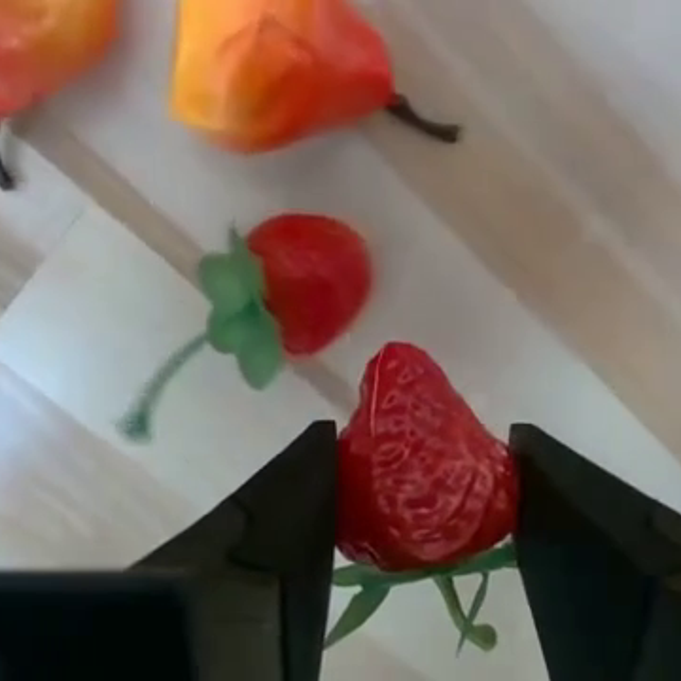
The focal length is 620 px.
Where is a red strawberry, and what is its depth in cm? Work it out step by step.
Pixel: (426, 513)
Edge pixels: (425, 565), (431, 359)
Span in the image = √((431 - 425)² + (565 - 359)²) = 206 px
Real span ≈ 3.2 cm
Distance = focal length × real span / span in the image = 620 × 3.2 / 206 = 9.6 cm
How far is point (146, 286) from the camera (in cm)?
12.4
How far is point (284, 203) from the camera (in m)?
0.117
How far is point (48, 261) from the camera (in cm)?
12.3
